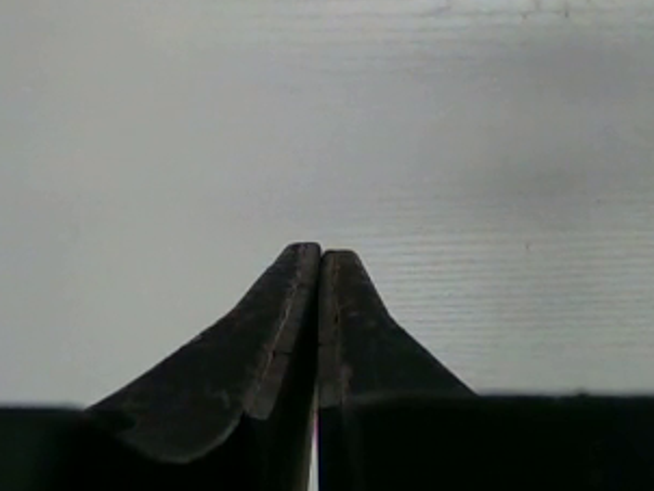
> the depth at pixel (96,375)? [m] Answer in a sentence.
Pixel (96,375) lies at roughly 0.353 metres from the camera.
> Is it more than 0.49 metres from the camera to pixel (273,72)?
no
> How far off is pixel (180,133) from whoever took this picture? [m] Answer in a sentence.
The image puts pixel (180,133) at a depth of 0.316 metres.
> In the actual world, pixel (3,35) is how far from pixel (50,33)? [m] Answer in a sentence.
The Euclidean distance from pixel (3,35) to pixel (50,33) measures 0.021 metres.
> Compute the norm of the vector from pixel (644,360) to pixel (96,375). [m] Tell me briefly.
Straight-line distance, pixel (644,360) to pixel (96,375): 0.212 metres.
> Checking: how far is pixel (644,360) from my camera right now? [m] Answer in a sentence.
The camera sees pixel (644,360) at a depth of 0.294 metres.
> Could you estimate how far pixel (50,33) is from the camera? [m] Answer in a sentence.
The camera sees pixel (50,33) at a depth of 0.319 metres.
